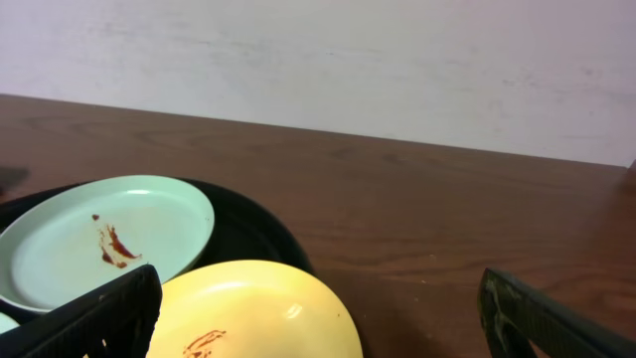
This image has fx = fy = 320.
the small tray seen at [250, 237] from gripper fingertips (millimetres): 258
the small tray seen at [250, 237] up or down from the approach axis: down
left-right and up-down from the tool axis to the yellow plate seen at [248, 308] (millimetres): 53 to the left / 127 down
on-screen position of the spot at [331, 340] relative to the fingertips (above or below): below
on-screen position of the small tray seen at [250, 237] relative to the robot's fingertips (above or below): above
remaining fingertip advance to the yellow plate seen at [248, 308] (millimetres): 115
